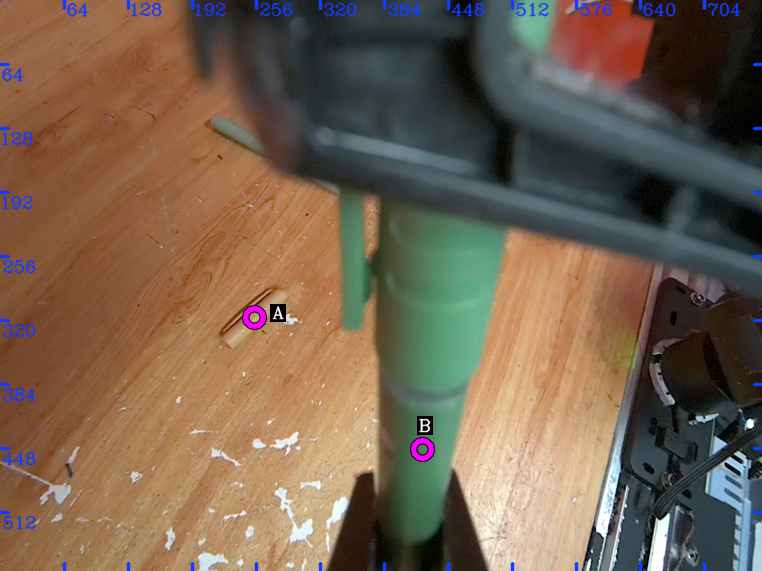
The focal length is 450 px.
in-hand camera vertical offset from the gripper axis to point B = up: 3.5 centimetres
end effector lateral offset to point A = left: 11.2 centimetres
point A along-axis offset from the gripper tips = 23.1 centimetres
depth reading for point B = 6.3 centimetres
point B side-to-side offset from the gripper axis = right: 0.4 centimetres
